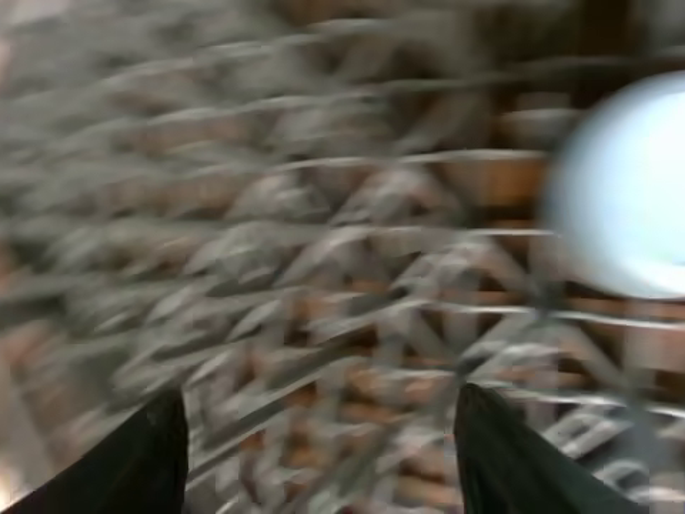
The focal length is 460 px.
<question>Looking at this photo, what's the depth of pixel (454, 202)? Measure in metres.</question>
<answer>around 0.238m</answer>
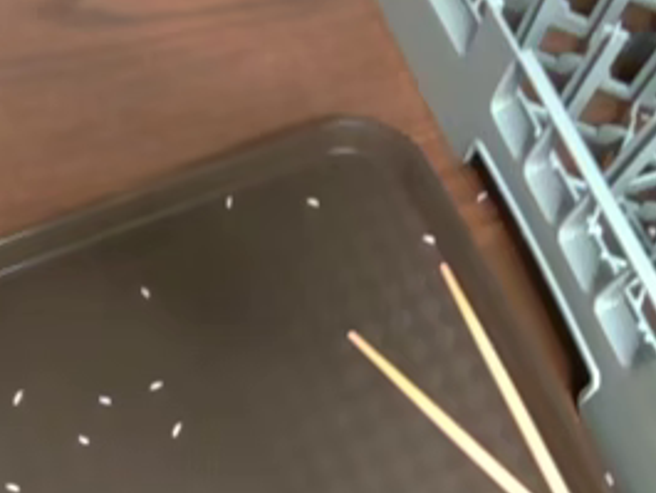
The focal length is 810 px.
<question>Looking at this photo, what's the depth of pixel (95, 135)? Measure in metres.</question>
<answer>around 0.478m</answer>
